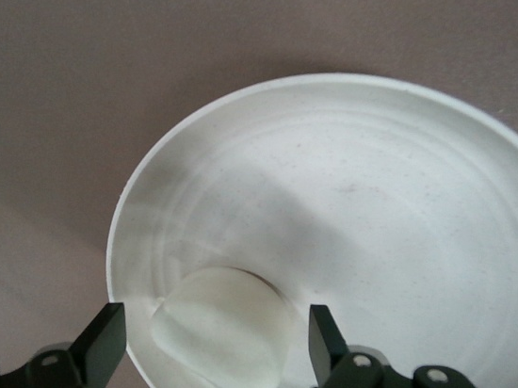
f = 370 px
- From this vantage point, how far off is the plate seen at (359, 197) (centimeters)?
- 15.5 cm
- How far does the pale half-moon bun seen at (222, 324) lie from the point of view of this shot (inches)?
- 6.3 in
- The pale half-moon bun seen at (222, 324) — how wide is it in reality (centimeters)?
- 6.1 cm
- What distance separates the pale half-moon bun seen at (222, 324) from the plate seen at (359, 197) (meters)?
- 0.081 m
